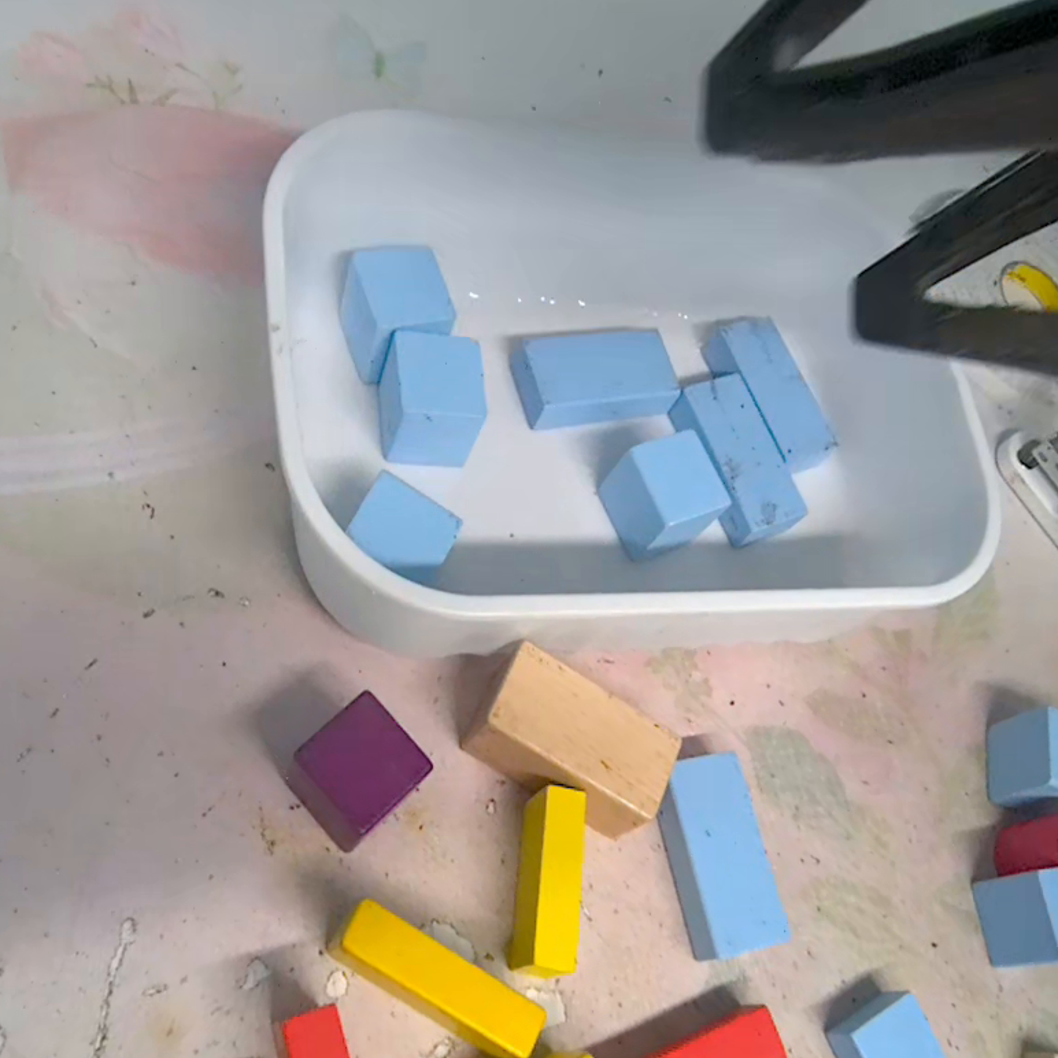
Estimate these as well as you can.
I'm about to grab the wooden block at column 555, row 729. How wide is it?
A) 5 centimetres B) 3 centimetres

B

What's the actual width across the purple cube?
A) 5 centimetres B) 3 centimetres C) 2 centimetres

B

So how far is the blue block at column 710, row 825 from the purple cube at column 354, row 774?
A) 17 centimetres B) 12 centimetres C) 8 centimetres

B

